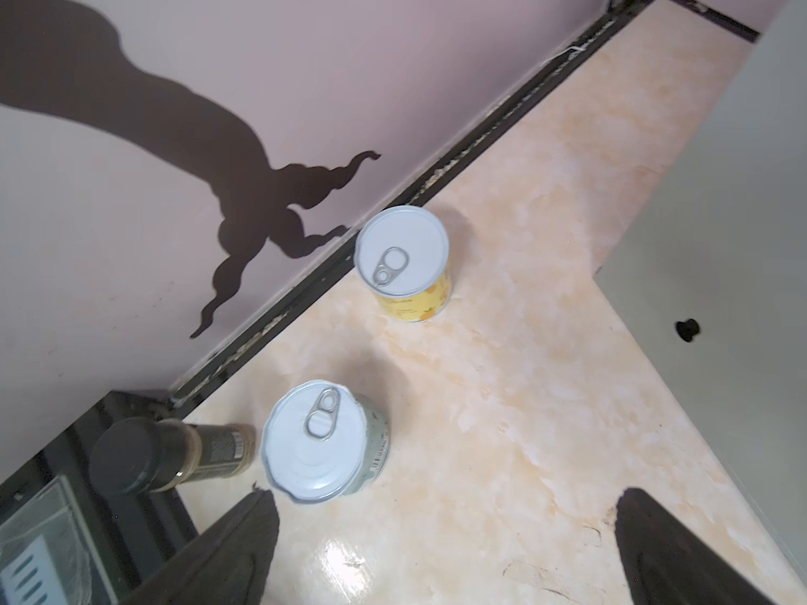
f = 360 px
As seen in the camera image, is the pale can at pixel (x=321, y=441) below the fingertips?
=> no
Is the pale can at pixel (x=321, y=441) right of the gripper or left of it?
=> left
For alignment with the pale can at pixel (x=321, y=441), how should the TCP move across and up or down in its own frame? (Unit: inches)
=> left by 3.1 / down by 3.8
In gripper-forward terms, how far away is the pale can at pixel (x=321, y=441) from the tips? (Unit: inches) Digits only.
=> 4.6
